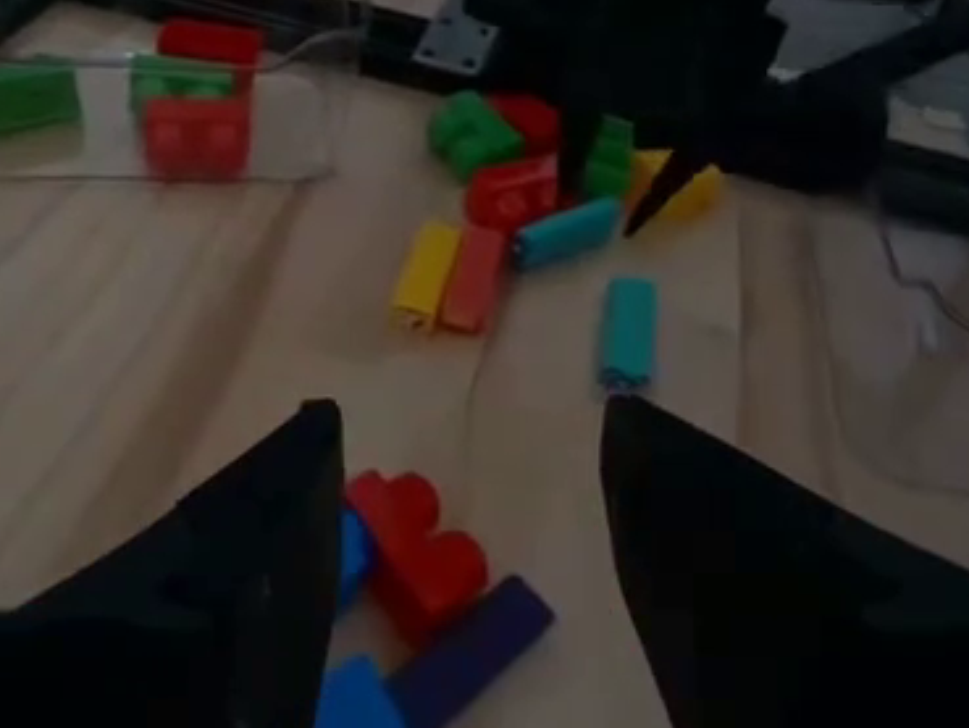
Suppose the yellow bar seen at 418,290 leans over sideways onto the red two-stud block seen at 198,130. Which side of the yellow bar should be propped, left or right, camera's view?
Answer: Left
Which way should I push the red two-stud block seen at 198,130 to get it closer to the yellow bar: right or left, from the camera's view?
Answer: Right
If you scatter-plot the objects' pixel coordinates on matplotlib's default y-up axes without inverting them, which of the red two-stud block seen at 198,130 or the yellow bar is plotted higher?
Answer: The yellow bar
